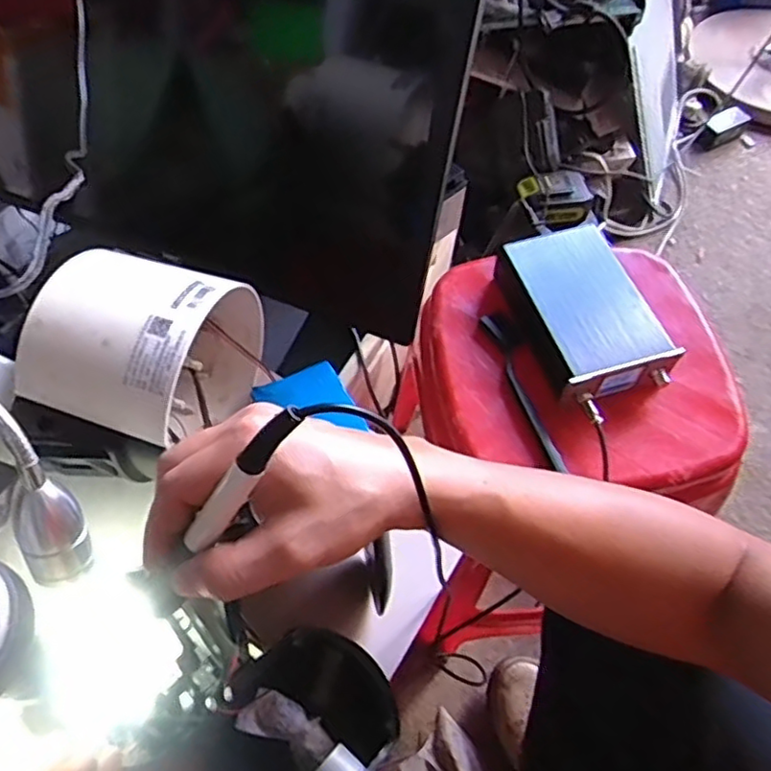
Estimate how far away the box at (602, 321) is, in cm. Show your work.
Opposite edges: (526, 239), (632, 388)
Actual size: about 16.3 cm
Size in the image = sqrt((632 - 526)^2 + (388 - 239)^2) = 183 px
Focal length: about 650 px
Depth = focal length * actual size / size in the image = 650 * 16.3 / 183 = 57.9 cm
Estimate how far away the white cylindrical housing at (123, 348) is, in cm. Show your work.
Opposite edges: (25, 315), (264, 376)
Actual size: about 17.0 cm
Size in the image = sqrt((264 - 25)^2 + (376 - 315)^2) = 247 px
Depth = focal length * actual size / size in the image = 650 * 17.0 / 247 = 44.7 cm
